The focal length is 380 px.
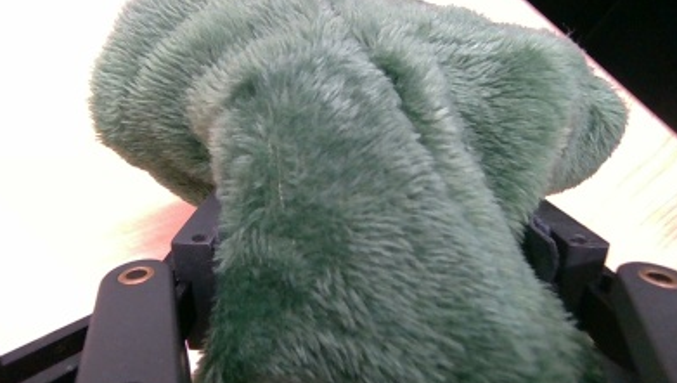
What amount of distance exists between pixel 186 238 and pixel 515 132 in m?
0.072

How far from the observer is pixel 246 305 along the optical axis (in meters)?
0.067

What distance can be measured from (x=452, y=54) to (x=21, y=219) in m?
0.170

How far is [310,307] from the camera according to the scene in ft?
0.210

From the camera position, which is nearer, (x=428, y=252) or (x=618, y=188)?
(x=428, y=252)

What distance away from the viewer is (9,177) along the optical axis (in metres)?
0.154

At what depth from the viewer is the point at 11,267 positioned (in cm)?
13.6

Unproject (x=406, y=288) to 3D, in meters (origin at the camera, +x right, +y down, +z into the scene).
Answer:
(0.011, 0.016, 0.062)

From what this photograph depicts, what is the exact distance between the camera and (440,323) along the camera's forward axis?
2.36 inches

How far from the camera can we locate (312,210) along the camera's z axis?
0.224 ft

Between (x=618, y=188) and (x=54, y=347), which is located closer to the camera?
(x=54, y=347)

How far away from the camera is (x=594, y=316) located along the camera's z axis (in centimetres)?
7.5

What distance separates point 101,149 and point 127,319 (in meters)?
0.138

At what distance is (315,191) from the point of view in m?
0.069

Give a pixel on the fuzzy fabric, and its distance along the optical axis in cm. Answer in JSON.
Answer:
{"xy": [371, 205], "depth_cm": 6.7}

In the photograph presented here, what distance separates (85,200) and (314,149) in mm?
134

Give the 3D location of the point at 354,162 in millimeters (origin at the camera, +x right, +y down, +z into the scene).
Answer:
(3, -5, 69)

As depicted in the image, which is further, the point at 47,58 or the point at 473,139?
the point at 47,58
